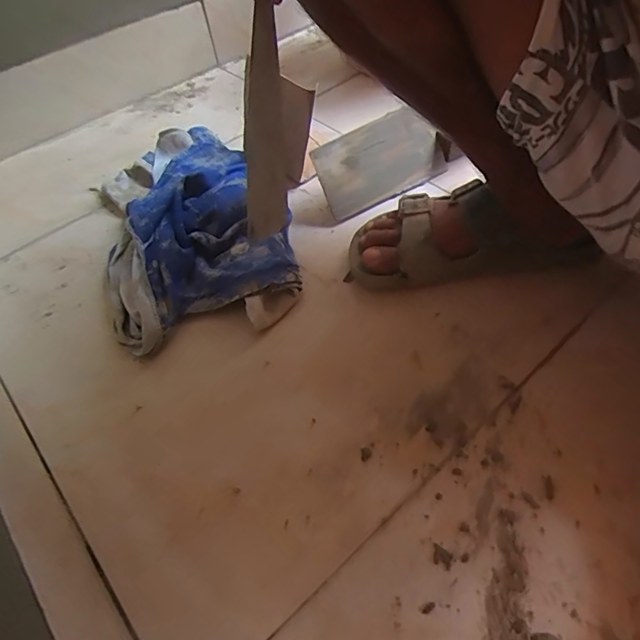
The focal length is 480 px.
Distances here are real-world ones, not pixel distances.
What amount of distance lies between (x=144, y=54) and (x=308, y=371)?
594mm

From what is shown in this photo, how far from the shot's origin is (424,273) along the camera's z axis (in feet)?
1.51

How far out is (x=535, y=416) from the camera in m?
0.39

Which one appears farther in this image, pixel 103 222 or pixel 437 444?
pixel 103 222

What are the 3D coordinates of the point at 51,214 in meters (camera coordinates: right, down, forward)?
(-0.316, -0.124, 0.562)

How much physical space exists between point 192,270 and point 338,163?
198mm

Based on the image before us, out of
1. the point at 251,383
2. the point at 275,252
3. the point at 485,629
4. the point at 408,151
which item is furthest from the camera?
the point at 408,151

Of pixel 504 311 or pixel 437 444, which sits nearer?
pixel 437 444

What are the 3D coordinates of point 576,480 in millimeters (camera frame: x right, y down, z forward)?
(191, 120, 356)

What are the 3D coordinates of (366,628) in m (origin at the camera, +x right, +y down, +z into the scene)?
(0.030, 0.201, 0.312)

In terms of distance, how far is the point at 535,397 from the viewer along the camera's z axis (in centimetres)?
39.9

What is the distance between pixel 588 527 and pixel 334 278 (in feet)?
0.99

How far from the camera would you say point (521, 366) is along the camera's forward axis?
418 millimetres

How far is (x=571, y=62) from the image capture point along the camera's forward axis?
11.81 inches

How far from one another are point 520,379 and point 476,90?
0.772ft

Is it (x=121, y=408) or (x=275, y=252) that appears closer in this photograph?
(x=121, y=408)

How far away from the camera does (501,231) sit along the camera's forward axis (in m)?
0.45

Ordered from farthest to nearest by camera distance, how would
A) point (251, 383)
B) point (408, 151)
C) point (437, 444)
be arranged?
point (408, 151)
point (251, 383)
point (437, 444)

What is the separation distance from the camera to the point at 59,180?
61.2cm

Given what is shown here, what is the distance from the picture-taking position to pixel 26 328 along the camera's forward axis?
47.6 cm

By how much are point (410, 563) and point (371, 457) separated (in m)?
0.08

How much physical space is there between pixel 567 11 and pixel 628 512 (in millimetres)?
335

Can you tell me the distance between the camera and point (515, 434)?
38.1 cm
